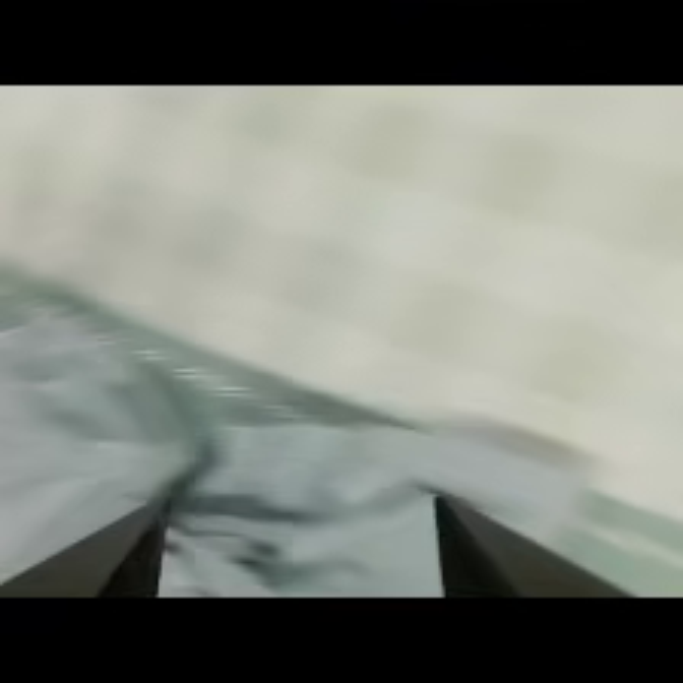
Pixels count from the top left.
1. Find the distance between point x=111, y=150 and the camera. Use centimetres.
About 46.1 centimetres from the camera.
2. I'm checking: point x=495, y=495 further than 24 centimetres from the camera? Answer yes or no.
yes
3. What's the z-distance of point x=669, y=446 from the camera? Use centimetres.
Roughly 34.0 centimetres from the viewpoint.
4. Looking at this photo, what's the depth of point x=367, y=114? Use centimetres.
Point x=367, y=114 sits about 39.0 centimetres away.
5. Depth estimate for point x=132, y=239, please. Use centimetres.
Roughly 45.8 centimetres.
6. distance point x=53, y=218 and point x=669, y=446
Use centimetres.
40.3 centimetres or so.
